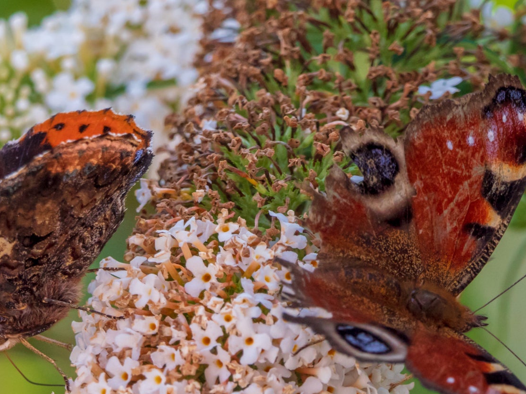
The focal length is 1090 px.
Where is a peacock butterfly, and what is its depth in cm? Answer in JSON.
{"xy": [427, 243], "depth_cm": 14.6}
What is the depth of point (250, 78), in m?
0.155
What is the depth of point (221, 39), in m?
0.174
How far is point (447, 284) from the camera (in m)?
0.146
